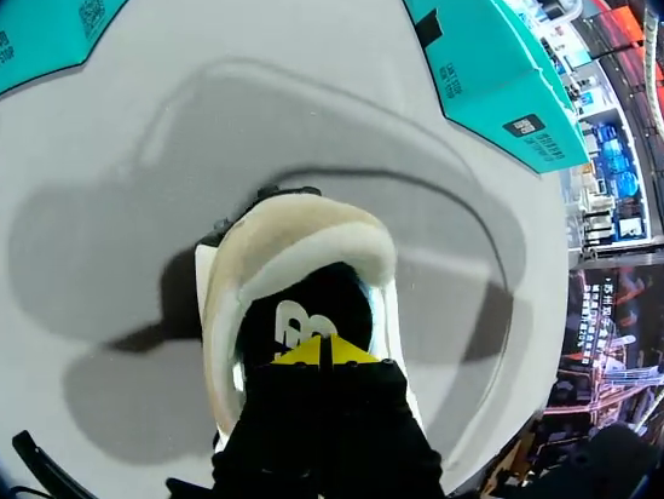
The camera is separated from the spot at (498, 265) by 295 millimeters.
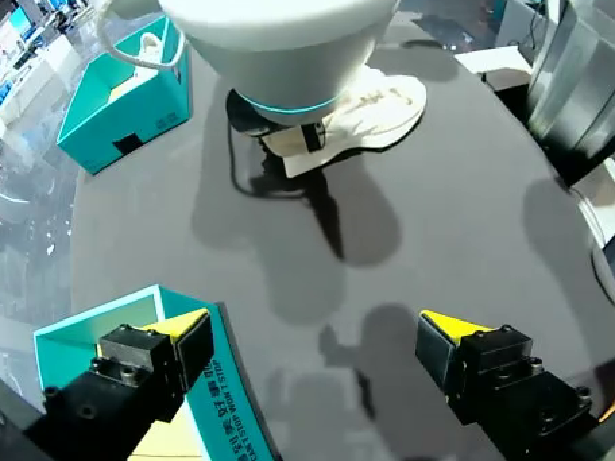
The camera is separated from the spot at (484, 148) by 406 millimeters.
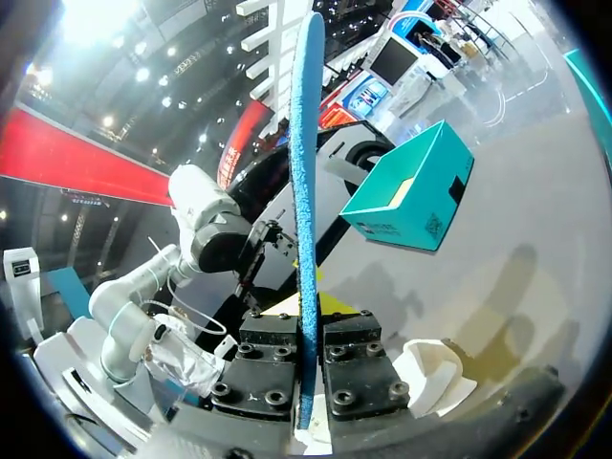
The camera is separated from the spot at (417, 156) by 574 millimeters.
